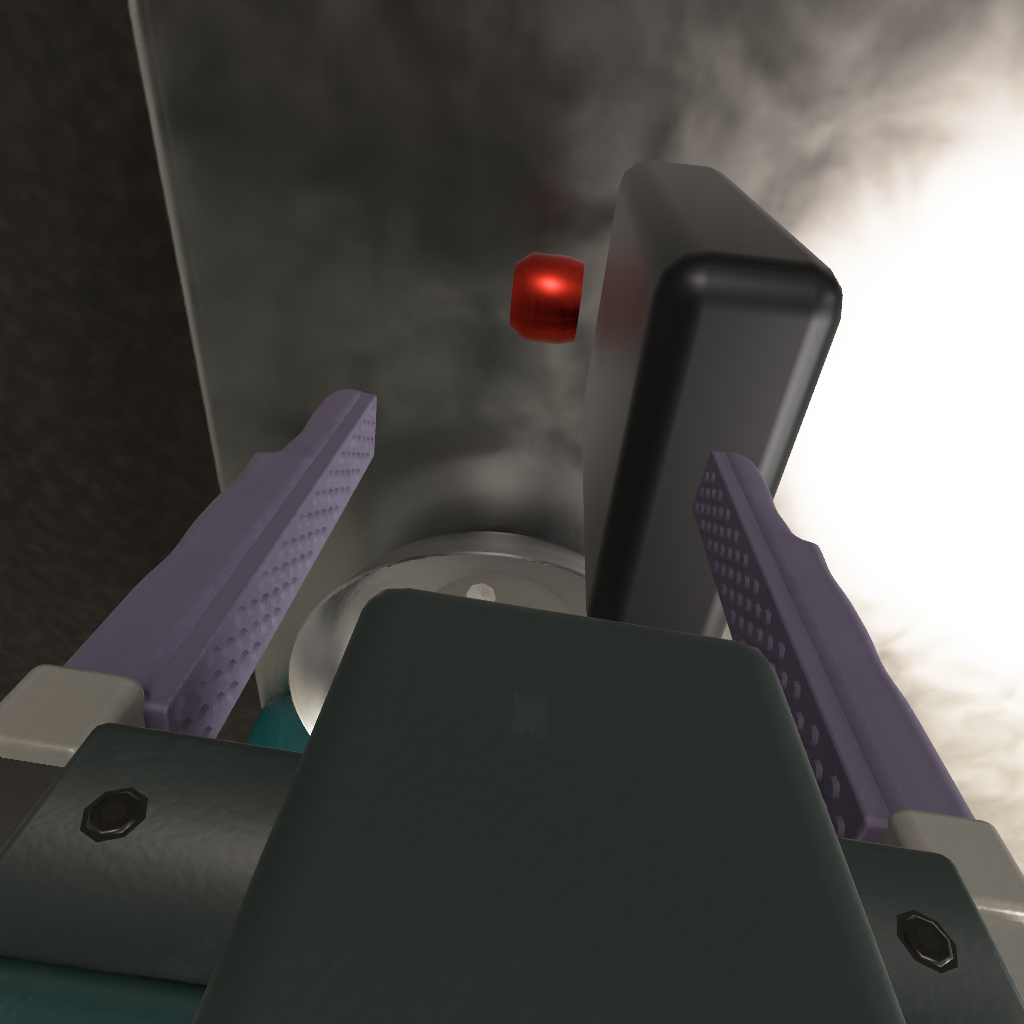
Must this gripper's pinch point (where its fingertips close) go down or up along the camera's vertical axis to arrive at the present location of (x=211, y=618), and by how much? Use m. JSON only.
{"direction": "down", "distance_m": 0.029}

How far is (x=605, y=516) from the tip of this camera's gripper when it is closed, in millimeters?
62

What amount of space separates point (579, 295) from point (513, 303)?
3.3 centimetres

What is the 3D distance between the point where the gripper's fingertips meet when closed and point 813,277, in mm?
81

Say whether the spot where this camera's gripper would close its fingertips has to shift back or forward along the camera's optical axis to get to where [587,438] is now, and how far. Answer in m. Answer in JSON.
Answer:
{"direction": "forward", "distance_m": 0.153}

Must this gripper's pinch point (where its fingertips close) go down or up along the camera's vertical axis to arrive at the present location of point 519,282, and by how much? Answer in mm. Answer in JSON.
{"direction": "up", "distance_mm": 98}

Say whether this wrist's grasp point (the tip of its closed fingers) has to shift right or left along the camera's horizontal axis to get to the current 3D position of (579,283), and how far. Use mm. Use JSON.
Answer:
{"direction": "right", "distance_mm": 26}

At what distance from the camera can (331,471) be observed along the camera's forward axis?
0.131 meters

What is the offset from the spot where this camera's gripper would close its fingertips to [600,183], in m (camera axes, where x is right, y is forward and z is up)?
(0.046, 0.232, 0.179)

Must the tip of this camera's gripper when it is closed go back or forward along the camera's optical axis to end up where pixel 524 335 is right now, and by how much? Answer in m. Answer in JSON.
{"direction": "forward", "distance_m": 0.178}

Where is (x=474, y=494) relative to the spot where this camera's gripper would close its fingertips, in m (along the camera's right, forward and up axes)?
(-0.036, 0.365, -0.001)

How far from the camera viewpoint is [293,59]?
1.234 feet

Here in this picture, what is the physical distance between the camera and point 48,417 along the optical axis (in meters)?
1.558

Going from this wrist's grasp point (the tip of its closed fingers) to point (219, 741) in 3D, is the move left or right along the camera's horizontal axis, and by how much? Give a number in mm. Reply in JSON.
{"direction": "left", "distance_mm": 34}

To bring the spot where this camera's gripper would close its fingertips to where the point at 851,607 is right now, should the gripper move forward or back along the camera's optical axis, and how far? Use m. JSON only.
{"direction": "back", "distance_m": 0.054}

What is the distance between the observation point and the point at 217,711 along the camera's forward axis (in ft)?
0.301

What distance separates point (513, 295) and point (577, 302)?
32 millimetres

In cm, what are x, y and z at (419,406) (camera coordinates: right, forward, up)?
(-6.7, 49.2, 7.6)

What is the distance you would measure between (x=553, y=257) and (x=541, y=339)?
0.131 feet

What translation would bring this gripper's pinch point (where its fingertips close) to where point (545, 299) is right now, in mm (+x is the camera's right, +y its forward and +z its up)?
(10, 163, 89)
